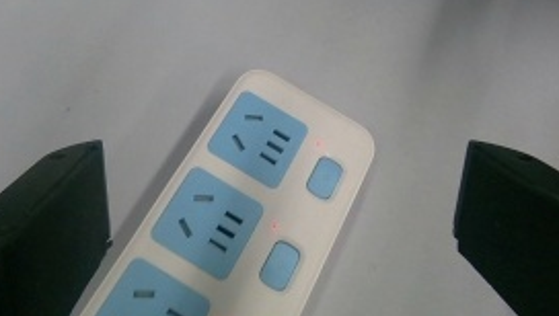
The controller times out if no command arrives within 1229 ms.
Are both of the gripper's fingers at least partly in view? Yes, both are.
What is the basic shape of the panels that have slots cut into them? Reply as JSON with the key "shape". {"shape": "rounded square"}
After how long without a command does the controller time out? 1229 ms
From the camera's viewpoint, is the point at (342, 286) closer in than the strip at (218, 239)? no
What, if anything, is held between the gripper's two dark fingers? The gripper isn't holding anything.
